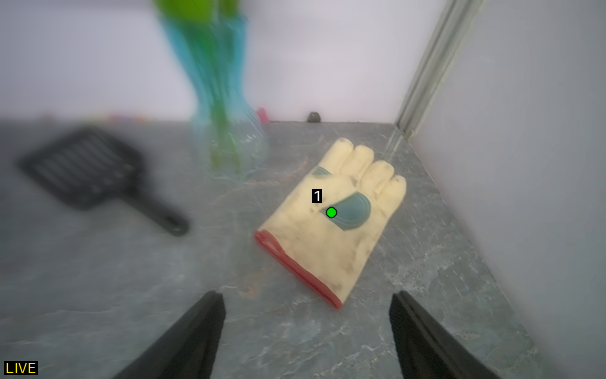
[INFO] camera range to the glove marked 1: 0.29 m
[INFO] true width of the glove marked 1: 0.13 m
